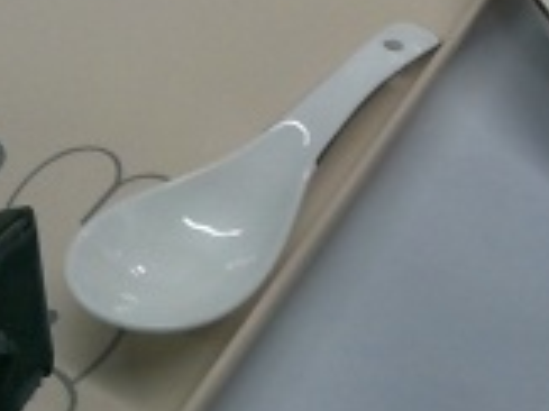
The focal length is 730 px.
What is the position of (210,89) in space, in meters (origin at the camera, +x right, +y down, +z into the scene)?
(-0.019, -0.037, 0.232)

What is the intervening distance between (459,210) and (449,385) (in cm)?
5.0

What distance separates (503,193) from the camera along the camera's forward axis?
0.199 metres

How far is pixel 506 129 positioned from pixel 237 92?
8.3 centimetres

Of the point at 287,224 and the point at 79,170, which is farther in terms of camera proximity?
the point at 79,170

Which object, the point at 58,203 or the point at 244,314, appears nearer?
the point at 244,314

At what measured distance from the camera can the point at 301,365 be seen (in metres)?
0.177

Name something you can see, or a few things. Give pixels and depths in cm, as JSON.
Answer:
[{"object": "white ceramic spoon", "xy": [220, 207], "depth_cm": 19.3}]

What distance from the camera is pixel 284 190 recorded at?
0.640ft

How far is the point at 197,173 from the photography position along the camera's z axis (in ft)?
0.650

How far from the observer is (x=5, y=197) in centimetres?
21.6

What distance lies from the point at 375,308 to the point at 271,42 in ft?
0.335

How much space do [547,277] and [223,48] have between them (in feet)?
0.414

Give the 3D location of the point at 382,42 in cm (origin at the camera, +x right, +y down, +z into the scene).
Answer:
(3.4, -5.0, 22.2)

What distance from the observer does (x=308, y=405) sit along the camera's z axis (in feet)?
0.560

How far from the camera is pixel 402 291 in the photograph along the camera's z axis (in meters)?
0.185

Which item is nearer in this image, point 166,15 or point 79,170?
point 79,170

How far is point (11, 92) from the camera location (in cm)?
24.0
